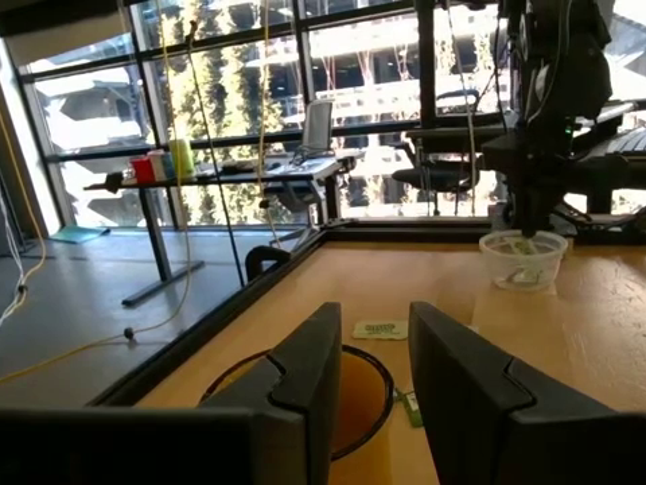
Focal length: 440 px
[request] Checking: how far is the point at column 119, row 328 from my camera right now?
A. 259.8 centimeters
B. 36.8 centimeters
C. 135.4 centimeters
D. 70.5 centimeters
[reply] A. 259.8 centimeters
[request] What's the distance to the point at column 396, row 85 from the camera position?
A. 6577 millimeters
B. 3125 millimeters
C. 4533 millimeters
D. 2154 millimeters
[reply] B. 3125 millimeters
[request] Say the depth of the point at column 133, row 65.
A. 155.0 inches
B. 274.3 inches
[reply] A. 155.0 inches
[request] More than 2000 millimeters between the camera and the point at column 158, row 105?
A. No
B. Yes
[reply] B. Yes
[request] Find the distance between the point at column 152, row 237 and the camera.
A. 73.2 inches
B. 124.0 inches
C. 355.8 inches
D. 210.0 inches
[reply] B. 124.0 inches
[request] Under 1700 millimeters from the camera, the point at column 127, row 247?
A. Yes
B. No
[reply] B. No
